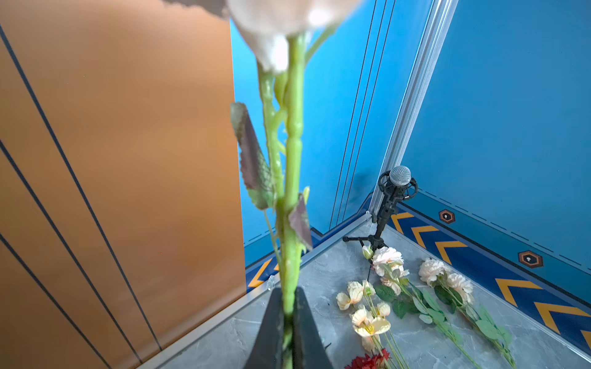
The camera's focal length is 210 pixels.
The distance from the camera to the spot at (x=109, y=24) is 20.4 cm.
Of the spot at (x=114, y=259) and the spot at (x=334, y=300), the one with the larger depth is the spot at (x=334, y=300).
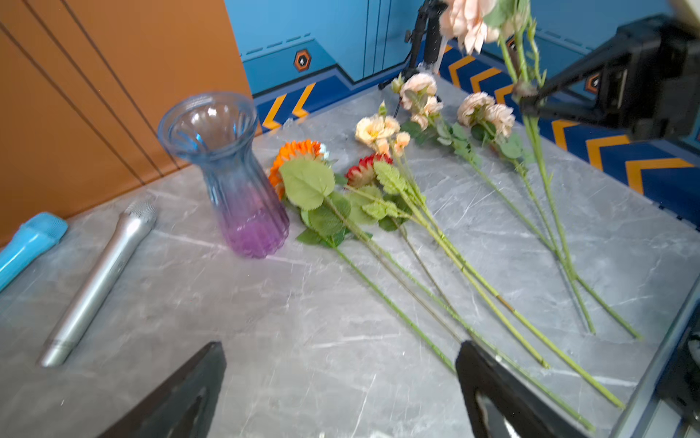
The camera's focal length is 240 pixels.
The distance from the camera to the spot at (x=451, y=365) is 32.0 cm.
Of the spot at (x=451, y=398) and the spot at (x=515, y=312), the one with the larger depth is the spot at (x=515, y=312).
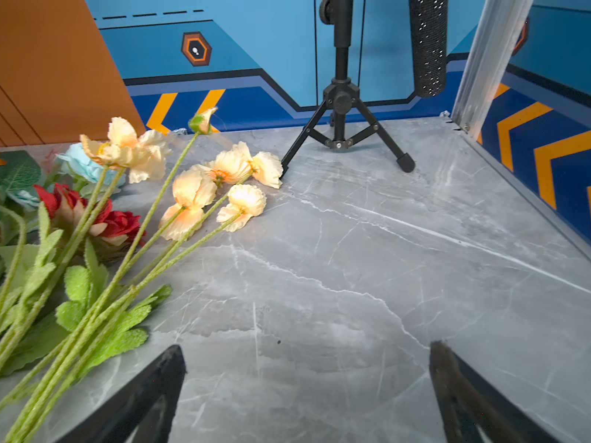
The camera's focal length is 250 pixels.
The distance from the camera to the spot at (x=335, y=293) is 20.0 cm.
Of the spot at (x=262, y=27) and the spot at (x=89, y=397), the one with the larger depth is the spot at (x=262, y=27).
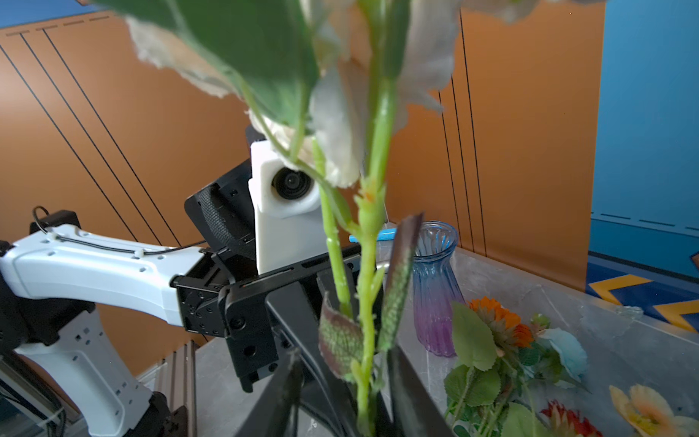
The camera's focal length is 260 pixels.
The distance from the camera to the spot at (x=450, y=72) is 7.1 cm.
Of the spot at (x=258, y=226) and the spot at (x=216, y=330), the one with the larger depth is the spot at (x=216, y=330).
